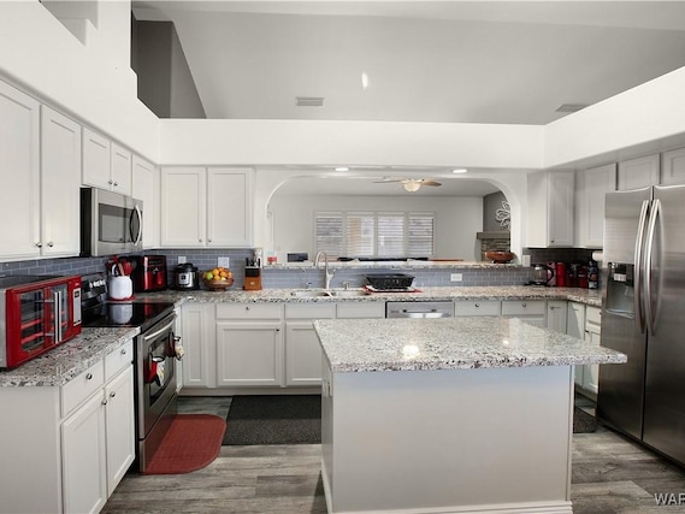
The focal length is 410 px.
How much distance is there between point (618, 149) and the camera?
10.1 feet

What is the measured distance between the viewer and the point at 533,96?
4.60 metres

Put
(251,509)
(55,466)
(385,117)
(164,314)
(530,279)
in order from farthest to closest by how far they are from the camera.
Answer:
(385,117) > (530,279) > (164,314) > (251,509) > (55,466)

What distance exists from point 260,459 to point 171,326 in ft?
3.60

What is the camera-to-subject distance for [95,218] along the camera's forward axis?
234cm

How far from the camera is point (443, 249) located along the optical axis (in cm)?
1043

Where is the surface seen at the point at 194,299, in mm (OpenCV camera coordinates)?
(-1238, 353, 3433)

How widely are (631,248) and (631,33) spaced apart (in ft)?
6.12

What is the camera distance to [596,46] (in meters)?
3.49

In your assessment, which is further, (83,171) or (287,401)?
(287,401)

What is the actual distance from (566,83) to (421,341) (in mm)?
3690

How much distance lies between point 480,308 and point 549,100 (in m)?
2.67

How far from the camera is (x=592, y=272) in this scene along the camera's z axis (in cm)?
413

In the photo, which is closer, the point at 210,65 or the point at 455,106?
the point at 210,65

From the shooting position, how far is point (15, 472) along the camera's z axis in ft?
5.09

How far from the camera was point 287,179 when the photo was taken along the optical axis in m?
4.02

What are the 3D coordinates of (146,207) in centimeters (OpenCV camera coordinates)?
(-163, -41, 341)

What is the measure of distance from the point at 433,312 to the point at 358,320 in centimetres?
146

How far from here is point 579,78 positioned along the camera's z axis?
413 centimetres

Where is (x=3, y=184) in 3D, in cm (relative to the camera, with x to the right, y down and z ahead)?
(-139, -29, 167)

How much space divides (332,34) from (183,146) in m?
1.58

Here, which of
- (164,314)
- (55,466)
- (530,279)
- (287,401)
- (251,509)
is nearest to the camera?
(55,466)

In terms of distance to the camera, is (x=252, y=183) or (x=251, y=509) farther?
(x=252, y=183)
